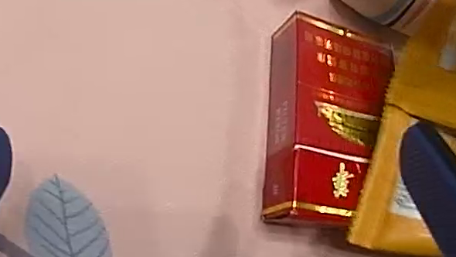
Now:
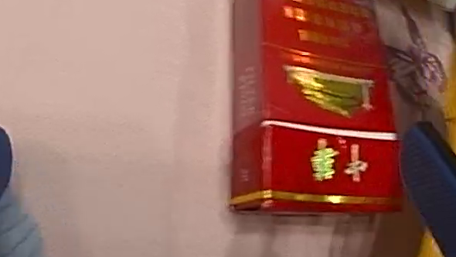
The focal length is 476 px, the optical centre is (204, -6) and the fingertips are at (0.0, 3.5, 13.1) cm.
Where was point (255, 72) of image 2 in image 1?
[289, 105]
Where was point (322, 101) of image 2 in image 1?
[344, 132]
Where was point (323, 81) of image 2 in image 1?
[345, 116]
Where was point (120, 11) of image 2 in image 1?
[178, 52]
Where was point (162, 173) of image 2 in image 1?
[209, 189]
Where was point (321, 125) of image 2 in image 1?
[342, 152]
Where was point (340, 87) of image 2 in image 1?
[359, 121]
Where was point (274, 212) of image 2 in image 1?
[300, 222]
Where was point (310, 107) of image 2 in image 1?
[334, 136]
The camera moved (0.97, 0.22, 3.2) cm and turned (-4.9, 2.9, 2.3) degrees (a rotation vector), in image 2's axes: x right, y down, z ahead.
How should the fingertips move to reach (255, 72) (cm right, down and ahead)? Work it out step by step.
In image 1: (289, 105)
Lens distortion: too large to triangulate
Estimated depth ≈ 15.4 cm
Right of the camera = (x - centre x) × depth / focal length = (255 - 204) × 15.4 / 476 = 1.6 cm
Down from the camera = (y - centre y) × depth / focal length = (72 - (-6)) × 15.4 / 476 = 2.5 cm
Offset = (right, down, depth) - fingertips = (1.6, 2.5, 15.4) - (0.0, 3.5, 13.1) = (1.6, -1.0, 2.3) cm
Between the fingers? no
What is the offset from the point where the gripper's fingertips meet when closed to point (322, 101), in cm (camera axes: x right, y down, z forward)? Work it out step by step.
In image 1: (344, 132)
Lens distortion: too large to triangulate
Estimated depth ≈ 15.2 cm
Right of the camera ≈ 3.9 cm
Down from the camera ≈ 3.6 cm
Offset = (right, down, depth) - fingertips = (3.9, 3.6, 15.2) - (0.0, 3.5, 13.1) = (3.9, 0.1, 2.1) cm
Between the fingers? no
